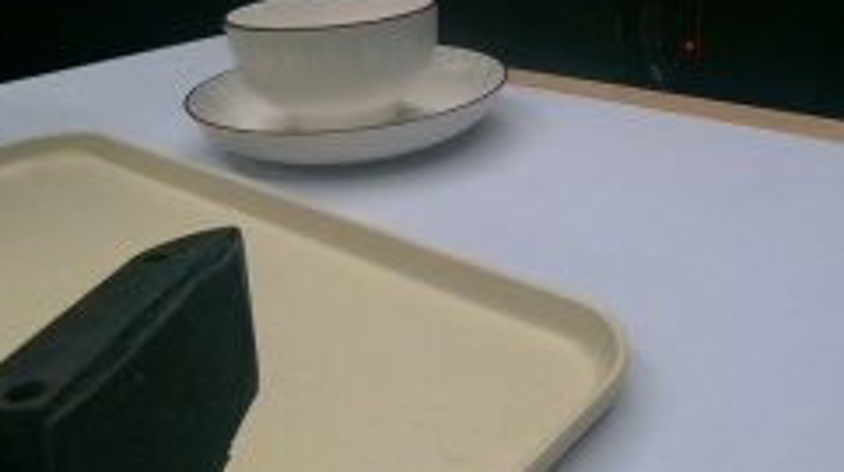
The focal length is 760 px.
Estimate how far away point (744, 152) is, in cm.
40.1
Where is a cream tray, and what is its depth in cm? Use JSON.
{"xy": [443, 368], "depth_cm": 23.4}
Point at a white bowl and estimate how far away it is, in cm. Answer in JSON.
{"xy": [334, 47], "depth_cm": 38.0}
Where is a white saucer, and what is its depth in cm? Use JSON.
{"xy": [257, 141], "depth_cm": 37.0}
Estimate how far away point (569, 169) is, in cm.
38.3
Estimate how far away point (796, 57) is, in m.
1.719
